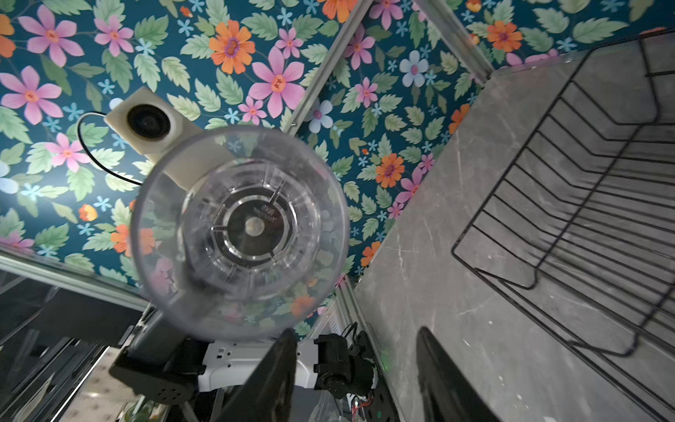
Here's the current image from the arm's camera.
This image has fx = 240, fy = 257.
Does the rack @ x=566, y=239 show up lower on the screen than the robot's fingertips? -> No.
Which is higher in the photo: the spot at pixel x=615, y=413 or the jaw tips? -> In the photo, the jaw tips appear higher than the spot at pixel x=615, y=413.
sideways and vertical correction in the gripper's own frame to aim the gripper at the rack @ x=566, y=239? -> Move 31.2 centimeters to the right and 10.7 centimeters down.
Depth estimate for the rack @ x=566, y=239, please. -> 34.2 centimeters.
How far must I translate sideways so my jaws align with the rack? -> I'd say 31.2 centimeters to the right.
